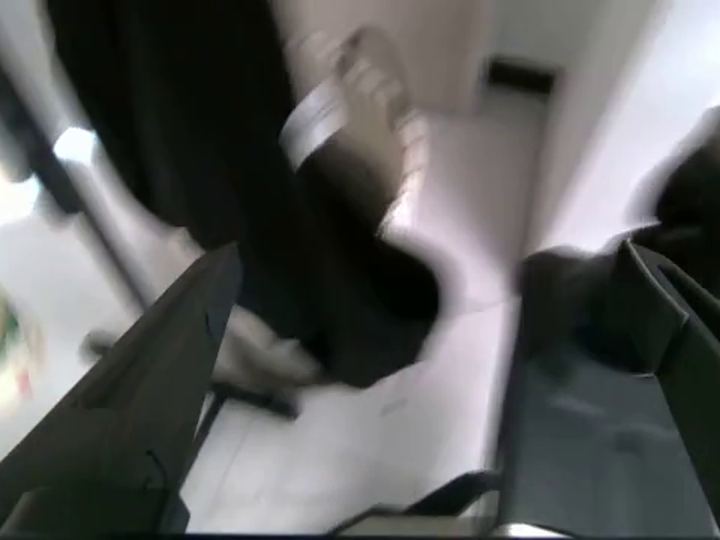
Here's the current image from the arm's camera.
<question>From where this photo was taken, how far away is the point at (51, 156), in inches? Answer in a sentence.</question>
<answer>The depth is 18.1in.</answer>
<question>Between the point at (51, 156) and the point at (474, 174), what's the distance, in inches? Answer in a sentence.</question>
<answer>The distance is about 38.9in.</answer>
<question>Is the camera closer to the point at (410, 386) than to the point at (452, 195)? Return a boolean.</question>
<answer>True</answer>
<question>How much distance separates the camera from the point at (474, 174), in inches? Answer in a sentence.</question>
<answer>It's roughly 49.0in from the lens.</answer>
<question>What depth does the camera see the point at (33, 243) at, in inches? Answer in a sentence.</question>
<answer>That's 40.5in.</answer>
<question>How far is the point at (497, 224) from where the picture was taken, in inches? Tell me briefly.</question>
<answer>45.2in.</answer>
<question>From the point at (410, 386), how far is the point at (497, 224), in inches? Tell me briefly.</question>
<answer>About 19.0in apart.</answer>
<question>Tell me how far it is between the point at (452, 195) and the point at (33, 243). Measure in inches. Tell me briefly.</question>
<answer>approx 36.4in</answer>
